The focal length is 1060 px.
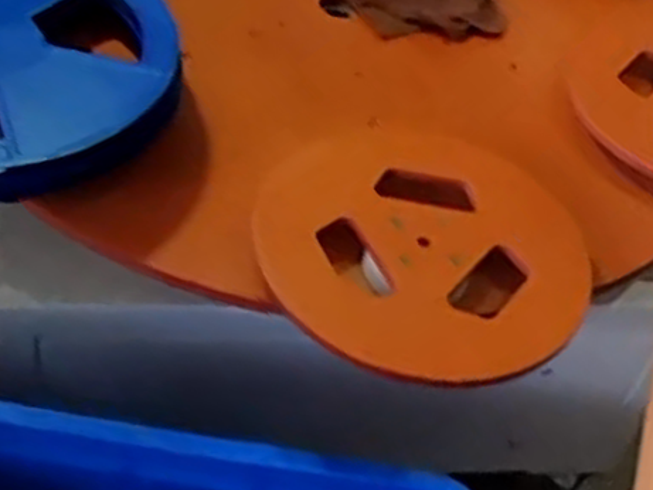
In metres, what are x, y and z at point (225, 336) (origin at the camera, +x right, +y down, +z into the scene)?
(-0.092, 0.084, 0.968)

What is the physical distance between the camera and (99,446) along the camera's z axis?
787 millimetres

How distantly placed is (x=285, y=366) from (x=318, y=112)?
0.24 m

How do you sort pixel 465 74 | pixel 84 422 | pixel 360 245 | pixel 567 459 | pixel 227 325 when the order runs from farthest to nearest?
pixel 567 459, pixel 465 74, pixel 227 325, pixel 360 245, pixel 84 422

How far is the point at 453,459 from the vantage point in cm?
114.1

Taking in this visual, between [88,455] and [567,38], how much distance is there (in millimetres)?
657

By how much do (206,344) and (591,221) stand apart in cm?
35.9

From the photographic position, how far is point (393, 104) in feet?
3.24

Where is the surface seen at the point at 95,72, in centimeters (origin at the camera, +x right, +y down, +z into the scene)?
(-18.8, -14.0, 86.3)

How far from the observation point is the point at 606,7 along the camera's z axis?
115.4 cm

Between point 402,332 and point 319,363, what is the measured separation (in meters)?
0.22

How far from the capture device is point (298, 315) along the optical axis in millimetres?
796

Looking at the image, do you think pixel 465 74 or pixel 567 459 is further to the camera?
pixel 567 459

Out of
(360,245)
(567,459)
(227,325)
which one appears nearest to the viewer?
(360,245)

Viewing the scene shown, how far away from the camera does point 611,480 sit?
1.31 m

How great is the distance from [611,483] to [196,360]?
0.61 metres

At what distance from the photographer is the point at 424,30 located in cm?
109.4

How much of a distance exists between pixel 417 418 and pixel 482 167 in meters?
0.29

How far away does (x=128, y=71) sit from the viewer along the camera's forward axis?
34.28 inches

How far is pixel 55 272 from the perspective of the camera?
0.91m

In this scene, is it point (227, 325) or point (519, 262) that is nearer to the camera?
point (519, 262)

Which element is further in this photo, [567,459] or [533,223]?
[567,459]

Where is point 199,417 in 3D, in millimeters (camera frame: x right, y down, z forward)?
(-122, 165, 1011)
